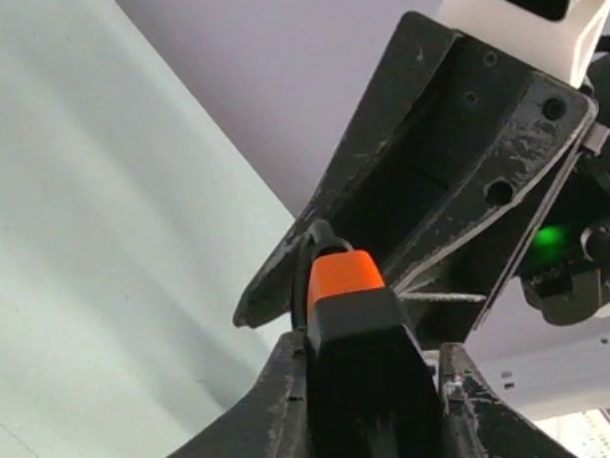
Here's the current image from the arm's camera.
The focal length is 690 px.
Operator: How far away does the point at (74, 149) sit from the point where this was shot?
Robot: ~0.626 meters
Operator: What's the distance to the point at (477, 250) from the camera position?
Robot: ~0.236 meters
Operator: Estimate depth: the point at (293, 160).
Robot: ~0.856 meters
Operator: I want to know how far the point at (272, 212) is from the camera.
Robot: ~0.805 meters
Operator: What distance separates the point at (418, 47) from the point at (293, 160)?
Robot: ~0.621 meters
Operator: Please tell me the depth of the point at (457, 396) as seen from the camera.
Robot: ~0.102 meters
